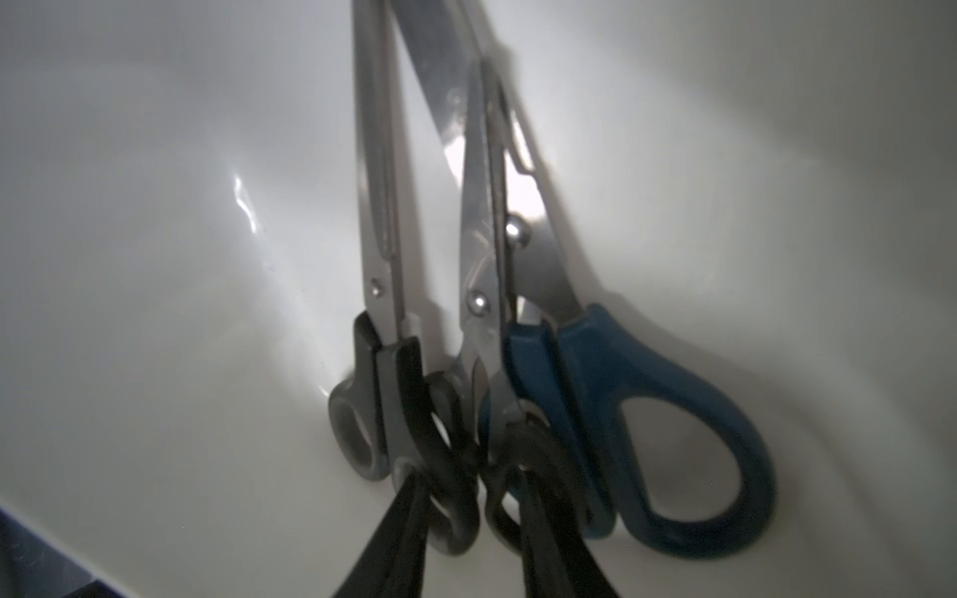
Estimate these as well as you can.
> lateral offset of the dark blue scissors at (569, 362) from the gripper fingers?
Right by 2.2 centimeters
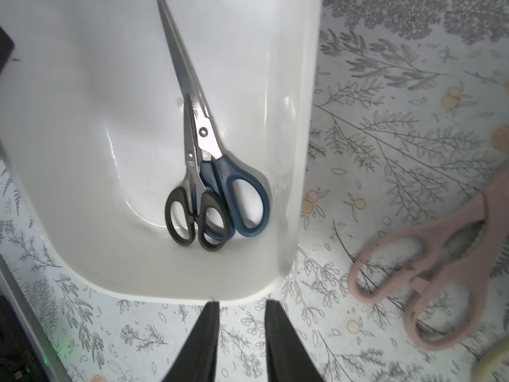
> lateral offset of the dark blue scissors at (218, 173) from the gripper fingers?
Left by 2.0 centimeters
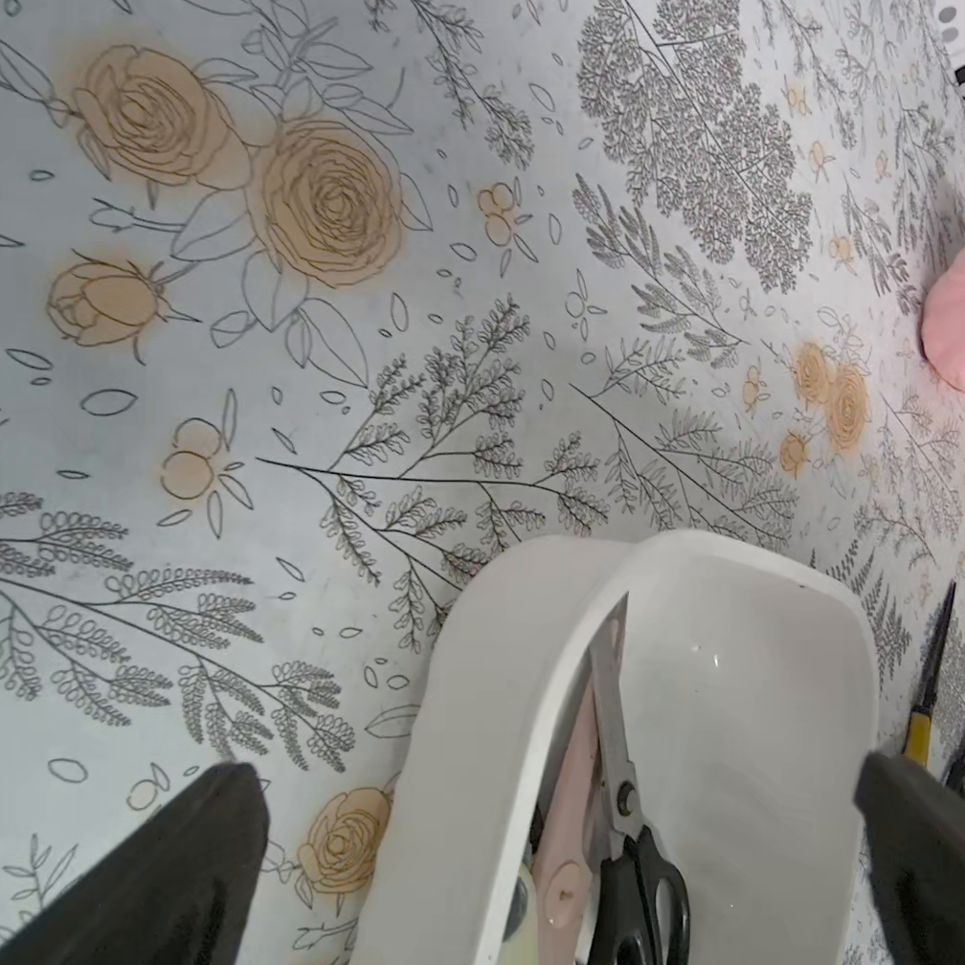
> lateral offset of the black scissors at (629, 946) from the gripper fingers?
Right by 2.6 centimeters
